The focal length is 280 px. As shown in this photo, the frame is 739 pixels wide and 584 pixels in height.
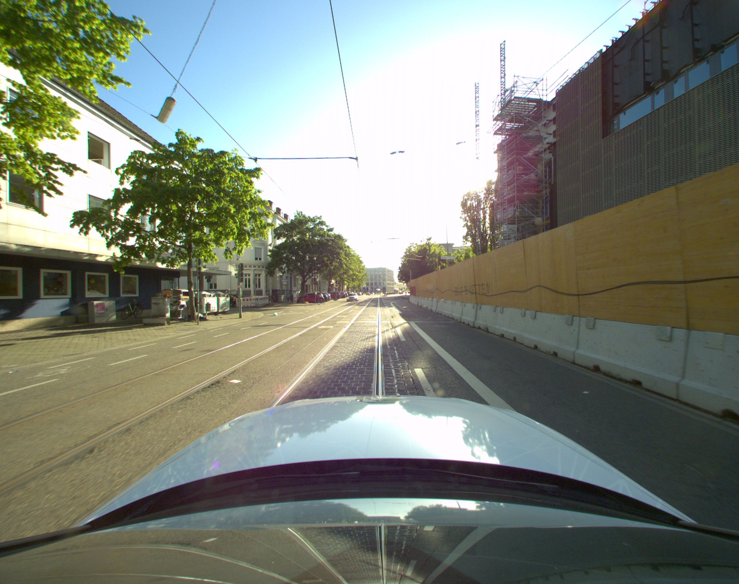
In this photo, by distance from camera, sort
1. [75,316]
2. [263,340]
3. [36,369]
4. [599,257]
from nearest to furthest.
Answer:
[599,257] → [36,369] → [263,340] → [75,316]

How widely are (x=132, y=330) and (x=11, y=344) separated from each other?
3.50 m

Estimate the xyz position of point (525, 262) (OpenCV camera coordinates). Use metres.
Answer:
(4.32, -0.78, 7.91)

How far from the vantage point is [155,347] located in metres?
8.21

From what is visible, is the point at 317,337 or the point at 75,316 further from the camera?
the point at 75,316

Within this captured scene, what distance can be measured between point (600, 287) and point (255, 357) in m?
7.38

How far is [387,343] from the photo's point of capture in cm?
794

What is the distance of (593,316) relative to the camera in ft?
18.0

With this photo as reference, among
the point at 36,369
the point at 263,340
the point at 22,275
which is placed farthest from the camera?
the point at 22,275

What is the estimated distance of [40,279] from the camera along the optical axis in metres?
12.3

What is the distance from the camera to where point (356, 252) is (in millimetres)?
57362

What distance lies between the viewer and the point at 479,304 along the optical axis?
38.3ft

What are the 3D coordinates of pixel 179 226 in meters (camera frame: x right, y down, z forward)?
(-9.10, -2.93, 12.86)

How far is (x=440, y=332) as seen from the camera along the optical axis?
10.1 meters

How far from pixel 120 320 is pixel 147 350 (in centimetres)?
997

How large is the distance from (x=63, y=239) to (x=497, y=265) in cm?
1955

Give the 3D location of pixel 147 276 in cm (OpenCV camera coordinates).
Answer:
(-1484, -92, 1803)

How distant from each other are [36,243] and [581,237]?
2025 centimetres

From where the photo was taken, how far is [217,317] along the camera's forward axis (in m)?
17.2

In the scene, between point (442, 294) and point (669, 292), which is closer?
point (669, 292)

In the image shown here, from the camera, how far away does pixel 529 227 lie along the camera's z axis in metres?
28.9

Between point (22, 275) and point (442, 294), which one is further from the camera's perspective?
point (442, 294)

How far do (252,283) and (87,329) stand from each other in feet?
82.3
